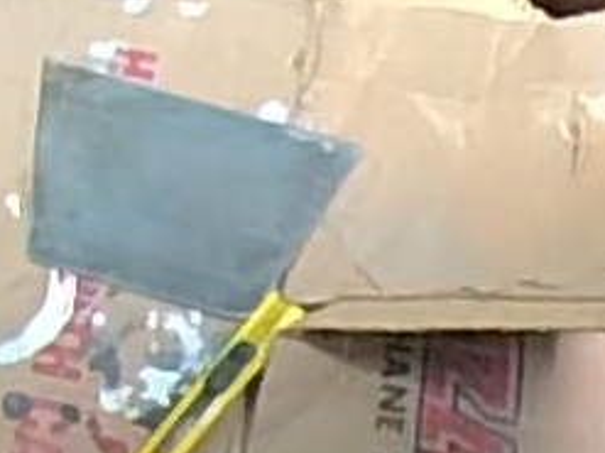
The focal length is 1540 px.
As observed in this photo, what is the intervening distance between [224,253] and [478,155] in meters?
0.120

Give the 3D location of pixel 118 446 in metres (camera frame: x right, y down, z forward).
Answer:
(-0.073, 0.088, 0.609)

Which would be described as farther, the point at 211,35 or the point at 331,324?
the point at 211,35

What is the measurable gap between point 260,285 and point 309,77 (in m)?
0.104

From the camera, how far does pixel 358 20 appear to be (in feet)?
2.314

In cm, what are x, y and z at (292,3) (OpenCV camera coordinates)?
(-0.4, -10.2, 70.6)

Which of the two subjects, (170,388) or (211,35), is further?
(211,35)

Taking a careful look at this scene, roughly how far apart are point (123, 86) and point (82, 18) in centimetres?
3.7

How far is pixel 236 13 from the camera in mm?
700

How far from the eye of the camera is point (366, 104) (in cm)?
69.0

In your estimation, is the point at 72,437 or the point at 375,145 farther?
the point at 375,145

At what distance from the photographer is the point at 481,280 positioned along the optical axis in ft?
2.043

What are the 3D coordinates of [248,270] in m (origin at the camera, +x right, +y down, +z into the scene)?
(-0.023, 0.019, 0.651)

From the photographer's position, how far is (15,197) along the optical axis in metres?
0.650

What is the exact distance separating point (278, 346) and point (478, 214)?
0.103 metres

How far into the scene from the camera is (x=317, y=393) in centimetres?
62.9

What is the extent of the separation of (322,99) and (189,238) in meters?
0.091

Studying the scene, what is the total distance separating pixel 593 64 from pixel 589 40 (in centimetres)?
1.6

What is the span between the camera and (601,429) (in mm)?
639

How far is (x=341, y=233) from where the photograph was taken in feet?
2.156

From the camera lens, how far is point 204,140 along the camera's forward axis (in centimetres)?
67.6
